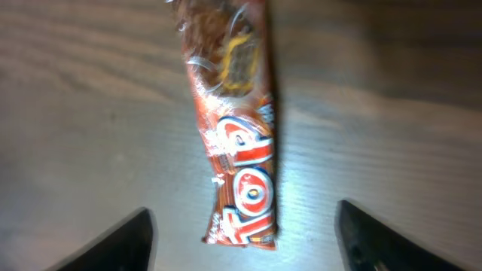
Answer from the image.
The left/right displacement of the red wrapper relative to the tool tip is 0.4 inches to the left.
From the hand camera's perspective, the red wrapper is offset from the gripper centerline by 2.7 inches up.
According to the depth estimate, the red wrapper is 5.0 inches from the camera.
